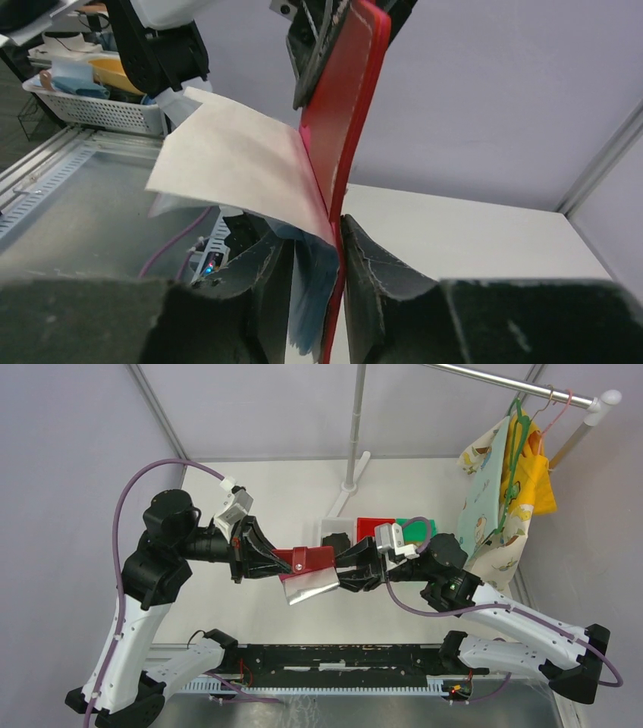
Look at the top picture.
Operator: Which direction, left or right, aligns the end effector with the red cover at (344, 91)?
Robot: right
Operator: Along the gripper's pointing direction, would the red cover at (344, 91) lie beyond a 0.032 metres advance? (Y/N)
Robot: N.
